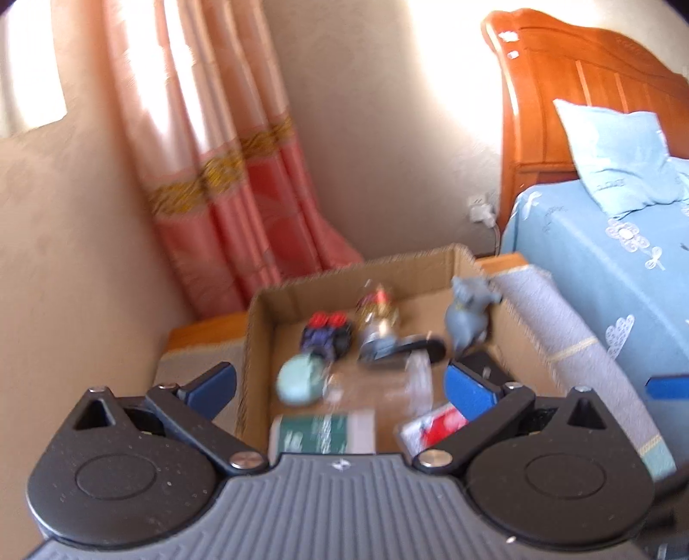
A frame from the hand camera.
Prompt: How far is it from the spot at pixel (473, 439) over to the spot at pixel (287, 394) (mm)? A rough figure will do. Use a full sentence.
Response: The distance separating the spot at pixel (473, 439) and the spot at pixel (287, 394) is roughly 243 mm.

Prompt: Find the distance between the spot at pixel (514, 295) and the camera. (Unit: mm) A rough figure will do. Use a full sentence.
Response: The spot at pixel (514, 295) lies at roughly 386 mm from the camera.

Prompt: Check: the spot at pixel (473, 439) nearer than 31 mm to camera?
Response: nope

